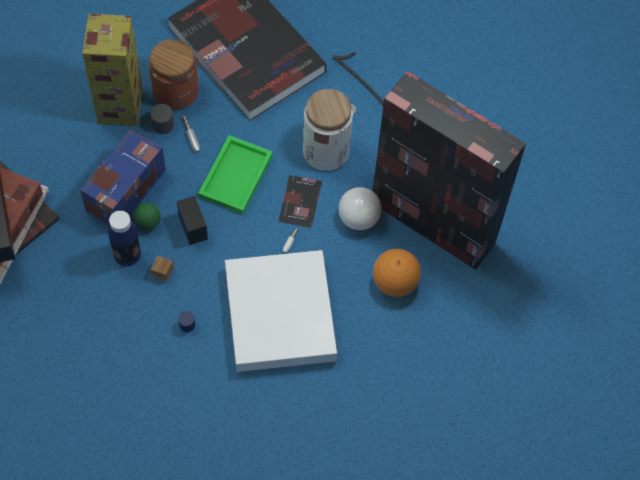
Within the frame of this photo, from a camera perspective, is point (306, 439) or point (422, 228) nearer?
point (306, 439)

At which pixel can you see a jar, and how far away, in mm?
(327, 129), 2153 mm

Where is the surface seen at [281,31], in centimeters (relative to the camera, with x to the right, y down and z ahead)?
(-6.4, -34.8, 235.4)

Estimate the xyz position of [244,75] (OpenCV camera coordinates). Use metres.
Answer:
(-0.124, -0.270, 2.313)

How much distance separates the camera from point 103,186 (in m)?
2.160

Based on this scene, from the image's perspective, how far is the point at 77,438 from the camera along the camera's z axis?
80.91 inches

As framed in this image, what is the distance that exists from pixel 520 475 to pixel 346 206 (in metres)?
0.483

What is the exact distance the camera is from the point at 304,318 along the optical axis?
2116 mm

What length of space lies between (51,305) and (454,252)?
0.625 m

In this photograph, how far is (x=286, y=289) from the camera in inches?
84.11

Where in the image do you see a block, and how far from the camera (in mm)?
(192,220), 2168 mm

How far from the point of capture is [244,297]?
2.129m

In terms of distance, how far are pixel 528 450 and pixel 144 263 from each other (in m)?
0.649

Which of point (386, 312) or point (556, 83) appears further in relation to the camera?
point (556, 83)

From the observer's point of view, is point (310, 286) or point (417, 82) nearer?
point (417, 82)

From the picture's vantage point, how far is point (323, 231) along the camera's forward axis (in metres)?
2.218

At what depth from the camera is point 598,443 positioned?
6.801ft

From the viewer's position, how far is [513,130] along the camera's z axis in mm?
2311

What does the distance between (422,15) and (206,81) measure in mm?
389
